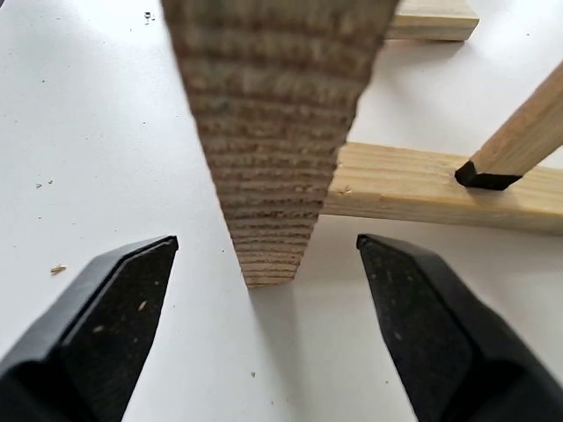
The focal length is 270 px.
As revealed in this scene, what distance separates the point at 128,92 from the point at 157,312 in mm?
170

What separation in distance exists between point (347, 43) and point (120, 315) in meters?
0.07

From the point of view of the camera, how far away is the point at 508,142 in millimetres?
105

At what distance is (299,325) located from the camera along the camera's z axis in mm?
128

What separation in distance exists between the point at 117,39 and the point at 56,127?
97mm

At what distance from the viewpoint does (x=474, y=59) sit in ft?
0.78

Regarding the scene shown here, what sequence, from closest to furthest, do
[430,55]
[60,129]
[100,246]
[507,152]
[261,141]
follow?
[261,141] < [507,152] < [100,246] < [60,129] < [430,55]

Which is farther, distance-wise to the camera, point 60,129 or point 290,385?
point 60,129

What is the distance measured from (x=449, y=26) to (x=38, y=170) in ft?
1.07

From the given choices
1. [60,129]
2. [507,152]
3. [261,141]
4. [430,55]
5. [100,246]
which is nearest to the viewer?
[261,141]

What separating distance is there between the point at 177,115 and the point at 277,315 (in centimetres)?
14.6

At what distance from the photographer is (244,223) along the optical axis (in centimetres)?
7.8

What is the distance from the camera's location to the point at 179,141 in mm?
172

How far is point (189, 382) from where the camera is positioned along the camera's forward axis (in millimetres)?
114

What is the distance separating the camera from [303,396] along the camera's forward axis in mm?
116

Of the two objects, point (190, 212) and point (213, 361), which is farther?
point (190, 212)

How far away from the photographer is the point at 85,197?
14.9cm

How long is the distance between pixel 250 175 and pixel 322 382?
0.339 feet

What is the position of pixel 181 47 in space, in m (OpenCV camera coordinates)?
(-0.013, -0.024, 0.037)

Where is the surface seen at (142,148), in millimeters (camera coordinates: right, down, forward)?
(-82, -49, 167)

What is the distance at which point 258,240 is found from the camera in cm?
8.6

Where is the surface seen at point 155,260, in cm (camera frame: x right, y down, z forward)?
(-3.6, 1.1, 8.2)
